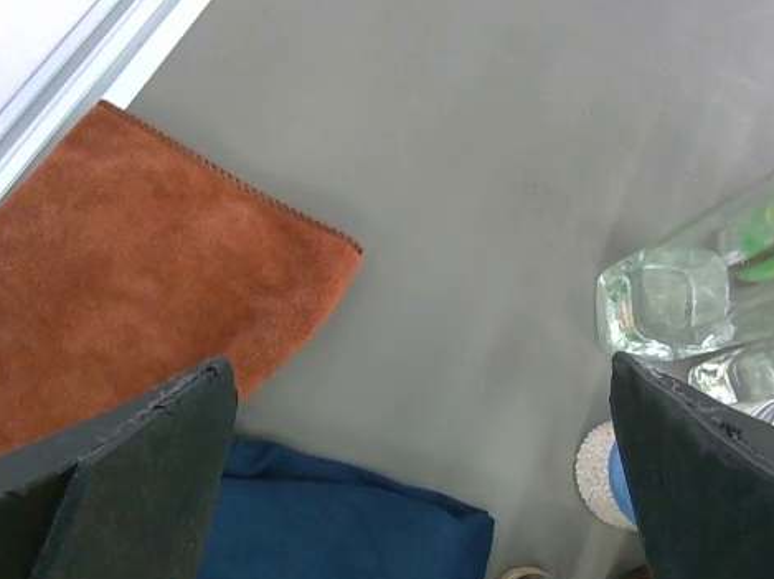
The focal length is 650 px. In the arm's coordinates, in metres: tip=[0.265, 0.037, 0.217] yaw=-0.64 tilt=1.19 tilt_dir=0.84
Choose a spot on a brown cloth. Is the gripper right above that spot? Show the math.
Brown cloth: at (131, 263)
Spot straight below the gripper: (336, 440)
Gap right in the image ~ -0.109 m
Gap up in the image ~ 0.083 m
Image right, in the arm's axes = (cos(yaw), sin(yaw)) = (cos(-0.64), sin(-0.64)) = (0.802, -0.597)
Image up, in the arm's axes = (-sin(yaw), cos(yaw)) = (0.597, 0.802)
Move = gap right * image right + gap up * image up = -0.109 * (0.802, -0.597) + 0.083 * (0.597, 0.802) = (-0.038, 0.132) m
Target = tip + move = (0.265, 0.037) + (-0.038, 0.132) = (0.227, 0.169) m
Length of the move = sqrt((-0.038)**2 + 0.132**2) = 0.137 m
Lined up (within 0.02 m)? 0.137 >= 0.02, so no
